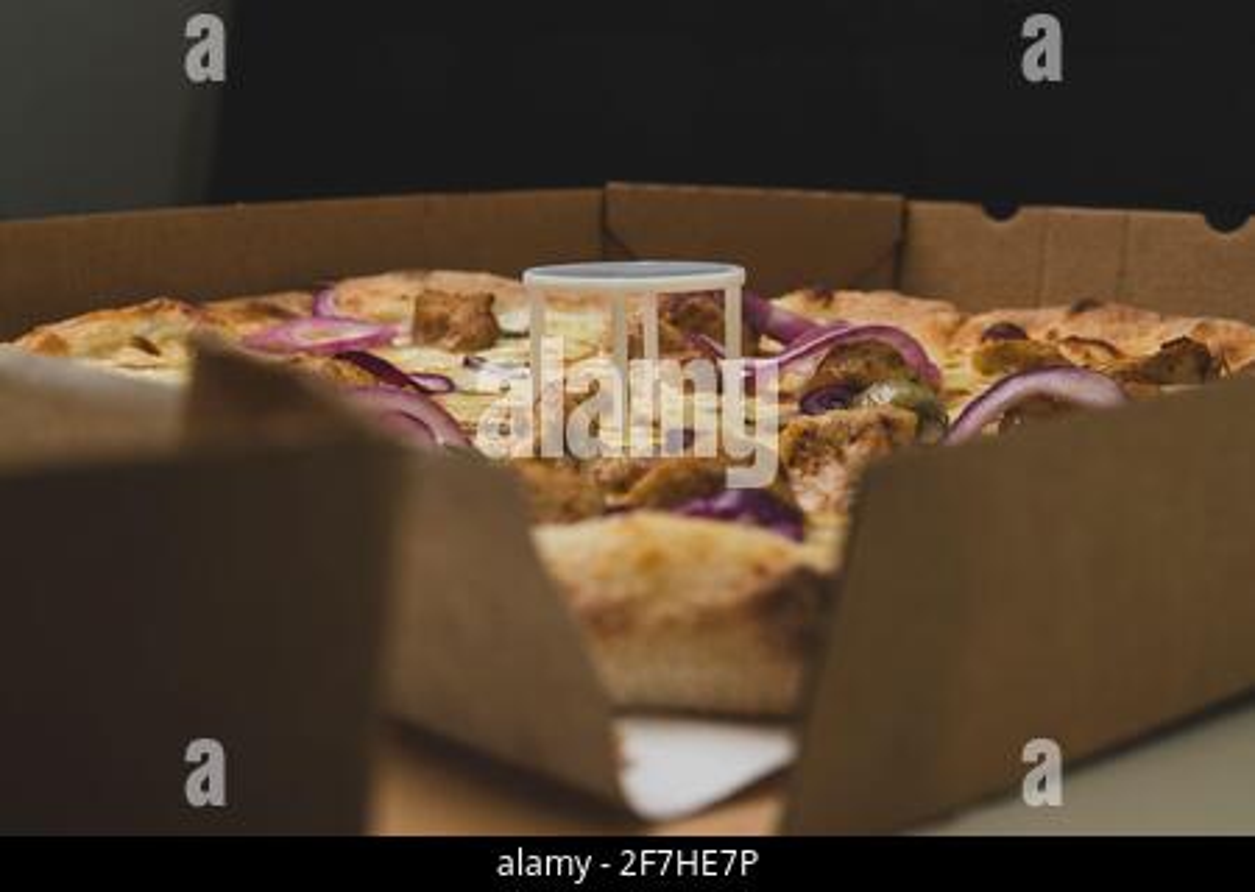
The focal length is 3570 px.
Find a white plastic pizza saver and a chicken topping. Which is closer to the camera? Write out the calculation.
White plastic pizza saver: pixel (637, 294), depth ≈ 69.7 cm
Chicken topping: pixel (840, 450), depth ≈ 58.8 cm
Depths: 58.8 < 69.7
Answer: chicken topping
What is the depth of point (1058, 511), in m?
0.445
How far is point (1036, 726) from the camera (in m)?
0.457
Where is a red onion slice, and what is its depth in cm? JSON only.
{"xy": [832, 341], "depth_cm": 70.6}
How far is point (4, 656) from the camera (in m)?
0.390
